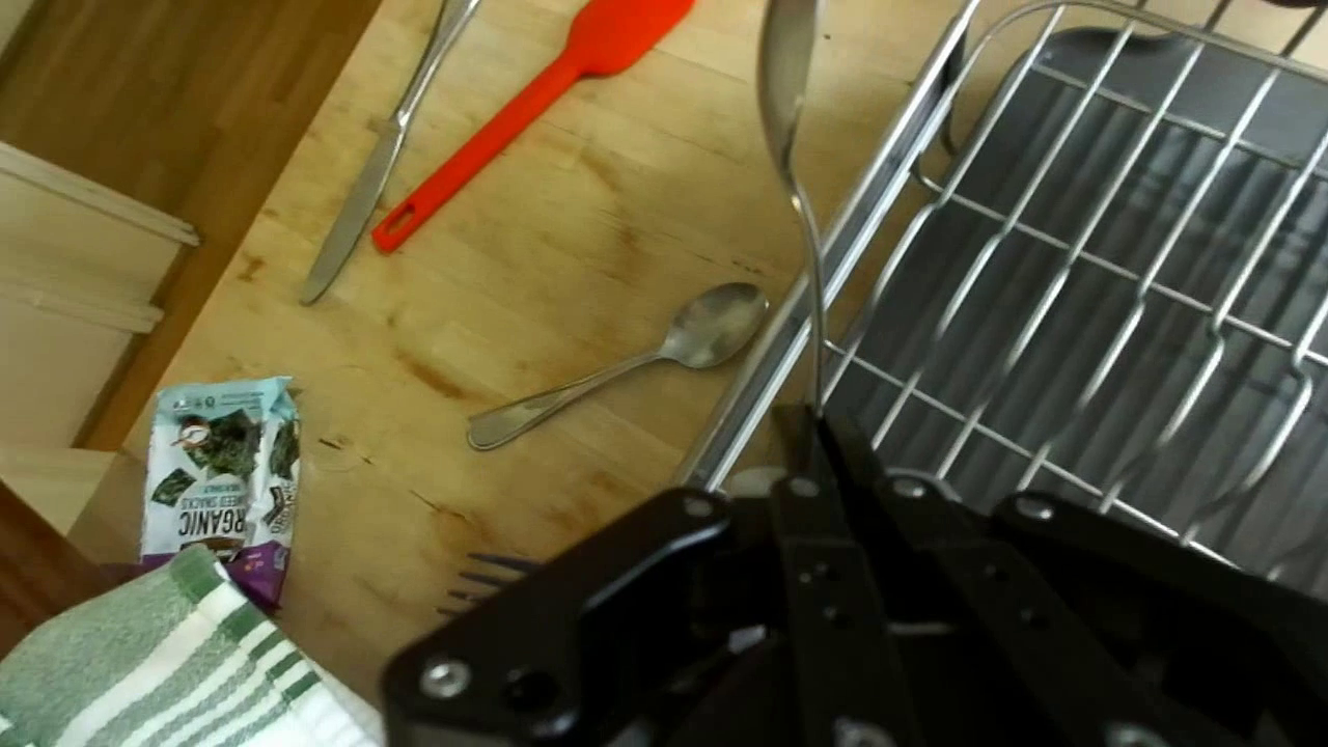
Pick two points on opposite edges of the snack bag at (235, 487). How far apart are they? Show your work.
Physical size ≈ 9.0 cm
Endpoints: (145, 478), (297, 494)
Apparent size = √((297 - 145)² + (494 - 478)²) = 153 px
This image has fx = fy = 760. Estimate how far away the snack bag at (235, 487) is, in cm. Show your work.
Distance from the camera = focal length · physical size / apparent size = 760 · 9.0 / 153 = 44.7 cm
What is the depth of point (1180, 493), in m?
0.31
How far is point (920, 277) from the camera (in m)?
0.36
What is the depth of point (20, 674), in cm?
29.7
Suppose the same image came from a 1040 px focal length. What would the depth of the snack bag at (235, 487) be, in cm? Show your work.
Distance from the camera = focal length · physical size / apparent size = 1040 · 9.0 / 153 = 61.2 cm
